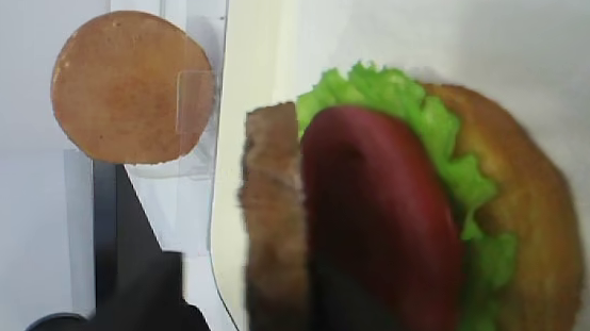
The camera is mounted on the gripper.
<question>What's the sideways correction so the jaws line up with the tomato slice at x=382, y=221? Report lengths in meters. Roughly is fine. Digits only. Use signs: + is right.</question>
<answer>+0.03</answer>
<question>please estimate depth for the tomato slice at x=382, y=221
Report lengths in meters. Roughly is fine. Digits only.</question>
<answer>0.13</answer>
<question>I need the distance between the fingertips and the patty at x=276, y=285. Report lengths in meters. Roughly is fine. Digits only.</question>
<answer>0.02</answer>
